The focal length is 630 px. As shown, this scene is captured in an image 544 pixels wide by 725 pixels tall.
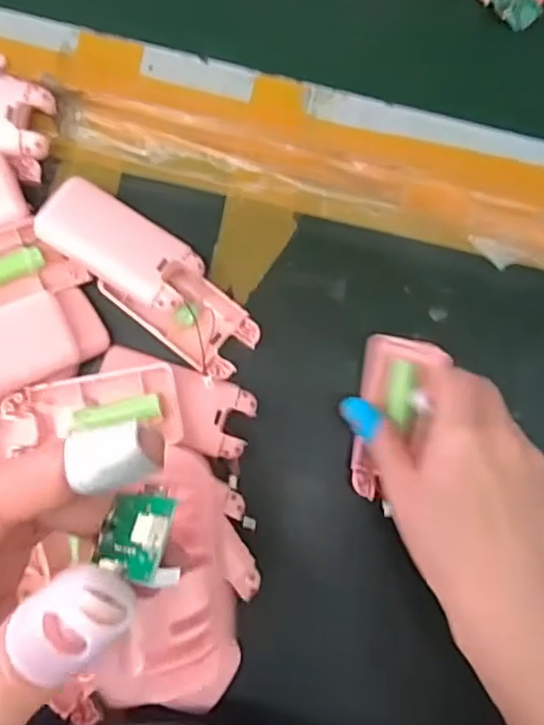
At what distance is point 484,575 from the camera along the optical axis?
313 mm

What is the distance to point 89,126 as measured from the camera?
385 mm

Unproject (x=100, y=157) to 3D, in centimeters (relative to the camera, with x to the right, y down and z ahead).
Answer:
(-10.7, -12.9, 38.6)

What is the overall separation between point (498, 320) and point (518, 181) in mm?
87

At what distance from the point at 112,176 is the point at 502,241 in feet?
0.82

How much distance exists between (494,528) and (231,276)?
0.669 feet

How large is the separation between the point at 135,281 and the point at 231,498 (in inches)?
5.39

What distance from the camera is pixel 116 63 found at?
0.37 m

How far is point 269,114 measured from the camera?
14.96 inches

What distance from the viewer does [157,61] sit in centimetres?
37.7

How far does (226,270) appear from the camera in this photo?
15.37 inches

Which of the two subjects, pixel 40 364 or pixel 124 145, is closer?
pixel 40 364

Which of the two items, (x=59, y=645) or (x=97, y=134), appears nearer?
(x=59, y=645)

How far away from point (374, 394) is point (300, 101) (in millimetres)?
185

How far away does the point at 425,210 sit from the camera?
39.4cm

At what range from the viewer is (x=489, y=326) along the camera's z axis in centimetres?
41.0

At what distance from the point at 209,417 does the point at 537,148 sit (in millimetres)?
261

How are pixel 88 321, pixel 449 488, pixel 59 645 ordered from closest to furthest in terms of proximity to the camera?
1. pixel 59 645
2. pixel 449 488
3. pixel 88 321

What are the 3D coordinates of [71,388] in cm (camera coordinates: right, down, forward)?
(-11.2, 1.5, 35.1)

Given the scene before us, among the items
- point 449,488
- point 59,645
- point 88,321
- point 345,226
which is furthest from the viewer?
point 345,226

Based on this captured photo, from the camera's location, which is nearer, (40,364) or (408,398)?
(40,364)

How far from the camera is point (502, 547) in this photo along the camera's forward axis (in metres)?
0.31

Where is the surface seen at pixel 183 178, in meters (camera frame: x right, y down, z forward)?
(-0.057, -0.118, 0.396)
